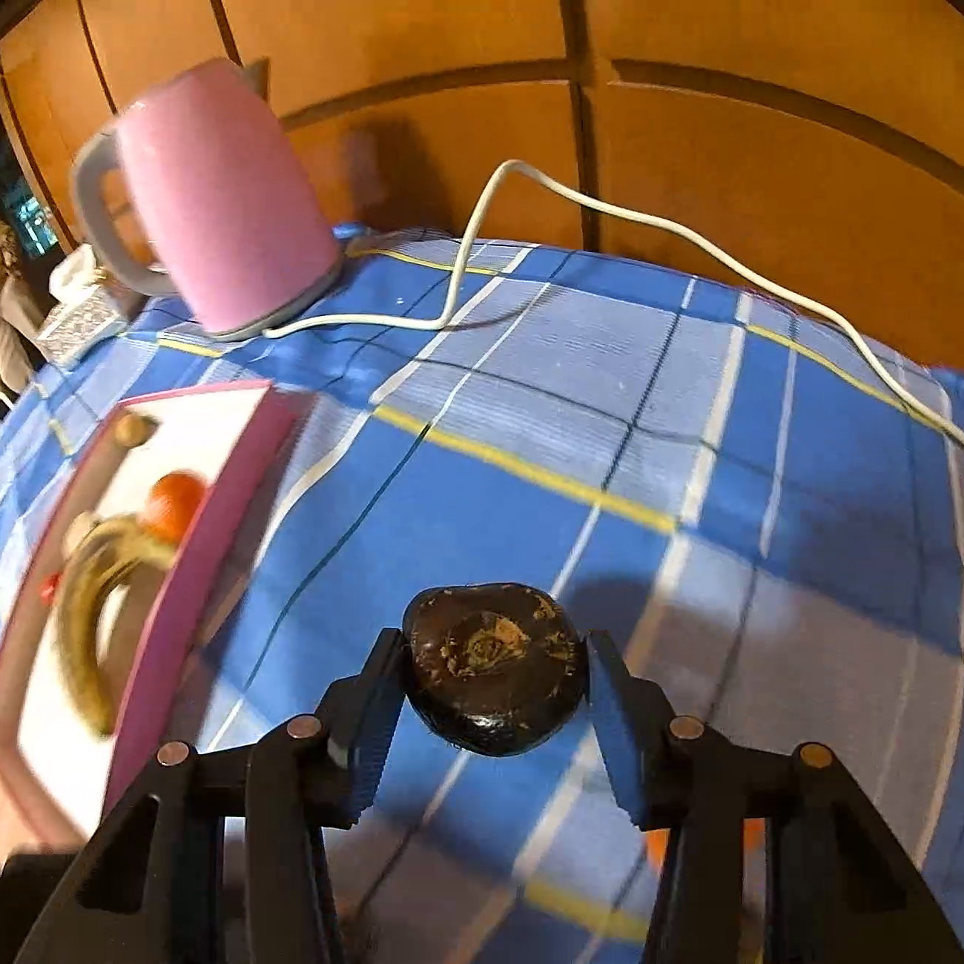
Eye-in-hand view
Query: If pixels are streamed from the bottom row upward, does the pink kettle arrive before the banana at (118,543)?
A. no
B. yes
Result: A
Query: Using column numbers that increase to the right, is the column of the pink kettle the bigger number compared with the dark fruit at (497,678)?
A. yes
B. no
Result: B
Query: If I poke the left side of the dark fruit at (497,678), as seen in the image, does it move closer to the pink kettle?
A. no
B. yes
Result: A
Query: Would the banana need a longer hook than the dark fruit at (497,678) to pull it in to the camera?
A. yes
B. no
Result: A
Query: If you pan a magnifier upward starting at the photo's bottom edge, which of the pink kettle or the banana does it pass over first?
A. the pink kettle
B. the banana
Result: B
